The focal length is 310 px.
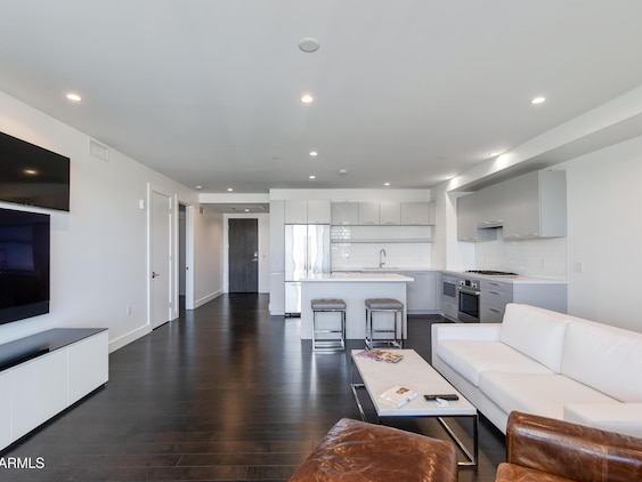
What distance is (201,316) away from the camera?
6.02m

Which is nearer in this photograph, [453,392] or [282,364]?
[453,392]

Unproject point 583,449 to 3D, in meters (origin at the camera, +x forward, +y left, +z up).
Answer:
(1.22, -1.05, -0.83)

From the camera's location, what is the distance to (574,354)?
219 centimetres

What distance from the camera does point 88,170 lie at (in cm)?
357

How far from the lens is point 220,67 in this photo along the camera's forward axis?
7.20 ft

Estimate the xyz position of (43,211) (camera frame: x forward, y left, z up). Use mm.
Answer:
(2932, 2542, 267)

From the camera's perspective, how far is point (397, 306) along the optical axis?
410 cm

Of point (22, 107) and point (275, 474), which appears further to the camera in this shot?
point (22, 107)

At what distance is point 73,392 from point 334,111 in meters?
3.26

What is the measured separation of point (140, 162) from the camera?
4574mm

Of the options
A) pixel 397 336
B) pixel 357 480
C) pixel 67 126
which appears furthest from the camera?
pixel 397 336

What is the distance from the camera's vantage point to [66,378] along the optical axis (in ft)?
8.36

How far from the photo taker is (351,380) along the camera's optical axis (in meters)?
3.09

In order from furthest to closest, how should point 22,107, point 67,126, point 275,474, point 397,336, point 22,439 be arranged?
1. point 397,336
2. point 67,126
3. point 22,107
4. point 22,439
5. point 275,474

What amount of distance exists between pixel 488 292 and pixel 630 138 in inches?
91.6

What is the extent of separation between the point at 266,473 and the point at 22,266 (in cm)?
254

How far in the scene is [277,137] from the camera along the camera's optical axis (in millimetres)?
3541

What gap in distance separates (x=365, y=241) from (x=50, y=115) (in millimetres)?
5149

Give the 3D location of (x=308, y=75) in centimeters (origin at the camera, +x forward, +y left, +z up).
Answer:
(229, 9, 120)

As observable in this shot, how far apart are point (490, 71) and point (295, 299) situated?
16.0 feet

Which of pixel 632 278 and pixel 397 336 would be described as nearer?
pixel 632 278

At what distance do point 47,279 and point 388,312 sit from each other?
3863 millimetres
